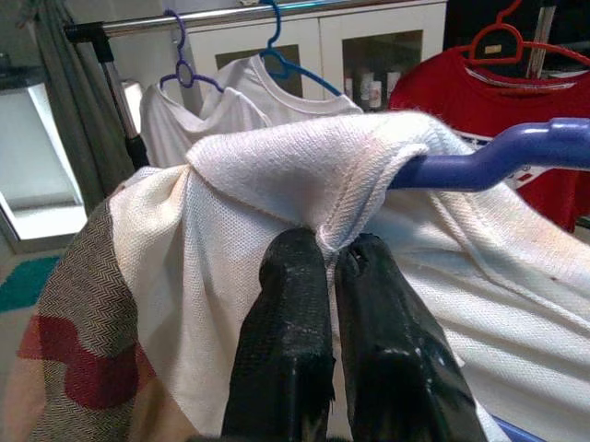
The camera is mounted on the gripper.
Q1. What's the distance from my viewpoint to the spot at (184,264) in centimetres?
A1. about 11.2 cm

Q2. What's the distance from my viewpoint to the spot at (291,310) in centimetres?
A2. about 6.5 cm

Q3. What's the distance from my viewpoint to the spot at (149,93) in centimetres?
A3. about 64.9 cm

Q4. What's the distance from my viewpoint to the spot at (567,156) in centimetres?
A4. about 7.2 cm

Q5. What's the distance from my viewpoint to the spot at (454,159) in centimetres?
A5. about 8.0 cm

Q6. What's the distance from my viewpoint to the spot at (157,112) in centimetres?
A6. about 65.3 cm

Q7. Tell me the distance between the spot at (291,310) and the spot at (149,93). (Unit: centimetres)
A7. about 67.9 cm

